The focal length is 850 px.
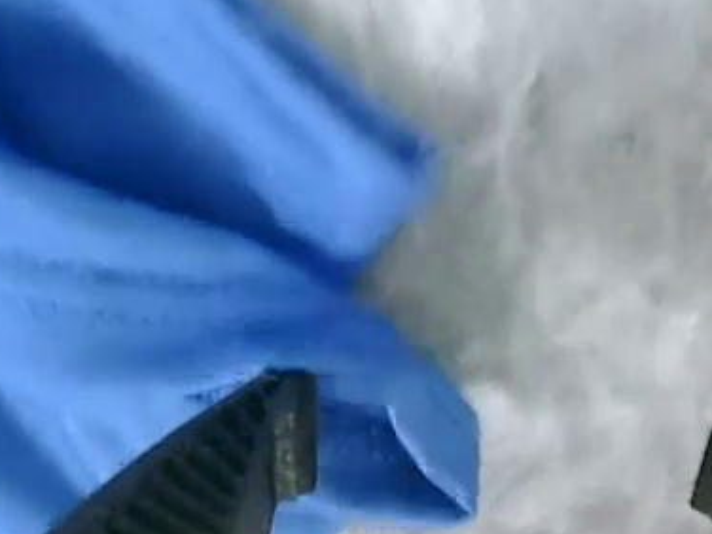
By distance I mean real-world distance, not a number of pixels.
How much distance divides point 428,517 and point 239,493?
5.8 cm

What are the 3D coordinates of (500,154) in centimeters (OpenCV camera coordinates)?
(2.2, -1.7, 13.1)

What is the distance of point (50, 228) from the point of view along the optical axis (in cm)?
12.8

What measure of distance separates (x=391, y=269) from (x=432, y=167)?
21 mm

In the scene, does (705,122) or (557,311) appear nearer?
(705,122)

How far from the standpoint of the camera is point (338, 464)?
15.4 cm

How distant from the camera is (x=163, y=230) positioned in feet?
0.431

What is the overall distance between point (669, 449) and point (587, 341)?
30 millimetres

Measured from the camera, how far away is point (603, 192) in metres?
0.132

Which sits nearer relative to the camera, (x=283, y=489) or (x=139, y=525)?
(x=139, y=525)

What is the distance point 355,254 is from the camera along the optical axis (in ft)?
0.460

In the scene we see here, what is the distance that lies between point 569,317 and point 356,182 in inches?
1.76

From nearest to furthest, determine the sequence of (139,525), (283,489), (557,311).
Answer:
(139,525) → (283,489) → (557,311)

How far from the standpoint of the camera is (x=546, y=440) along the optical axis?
6.37 inches

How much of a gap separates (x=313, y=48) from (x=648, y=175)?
2.15 inches

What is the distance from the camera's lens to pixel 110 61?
0.127 metres

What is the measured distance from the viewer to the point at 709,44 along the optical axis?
0.119 metres

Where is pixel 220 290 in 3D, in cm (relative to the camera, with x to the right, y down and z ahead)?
(-2.2, 0.4, 13.6)

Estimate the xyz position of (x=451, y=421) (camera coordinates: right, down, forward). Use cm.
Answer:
(1.6, 2.6, 14.5)

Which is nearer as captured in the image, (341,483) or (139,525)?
(139,525)

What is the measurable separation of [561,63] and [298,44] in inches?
1.51

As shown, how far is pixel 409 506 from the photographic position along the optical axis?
152mm

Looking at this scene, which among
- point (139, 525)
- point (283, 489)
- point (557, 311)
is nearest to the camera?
point (139, 525)
